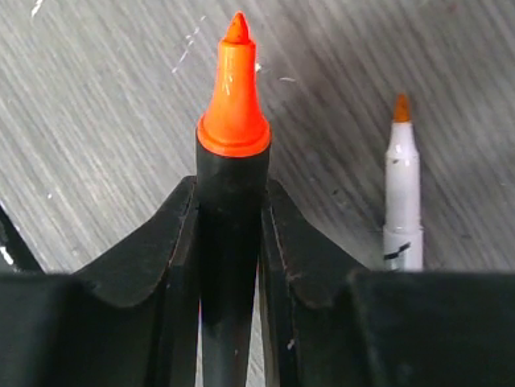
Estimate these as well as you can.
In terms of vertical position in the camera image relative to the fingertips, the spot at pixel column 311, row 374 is further down.
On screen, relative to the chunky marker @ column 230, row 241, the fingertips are higher.
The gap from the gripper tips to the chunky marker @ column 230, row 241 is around 32 millimetres.
